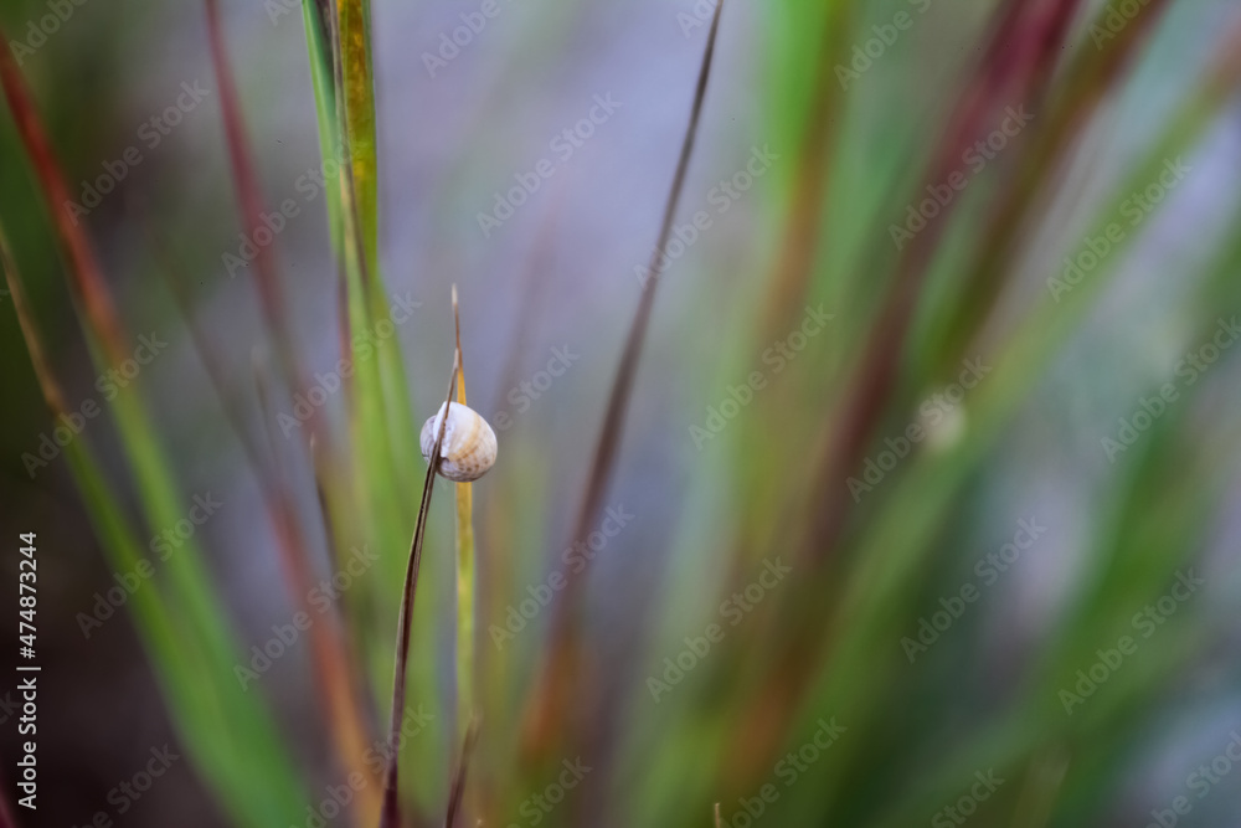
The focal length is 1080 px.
* **the vertical plant stalk at pixel column 464, row 567 grip opening (millimetres):** 2
* **true width of the white snail shell at pixel column 461, row 443 (millimetres):** 11
* **measured depth of the vertical plant stalk at pixel column 464, row 567 (millimetres):** 158
* **the white snail shell at pixel column 461, row 443 → the vertical plant stalk at pixel column 464, row 567 length (millimetres):** 21
